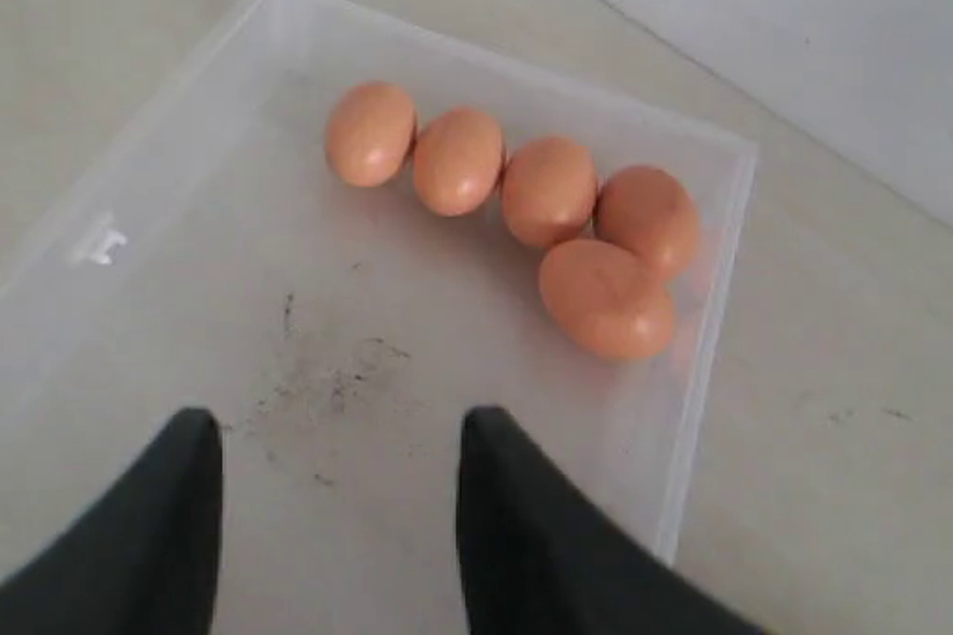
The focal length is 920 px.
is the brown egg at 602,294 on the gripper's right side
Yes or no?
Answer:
yes
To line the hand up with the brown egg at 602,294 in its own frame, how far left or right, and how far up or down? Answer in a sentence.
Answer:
Aligning the claw with the brown egg at 602,294 in the gripper's frame takes 103mm right and 83mm down.
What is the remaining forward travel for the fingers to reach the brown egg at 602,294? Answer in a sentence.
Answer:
The approach depth from the fingertips to the brown egg at 602,294 is about 233mm.
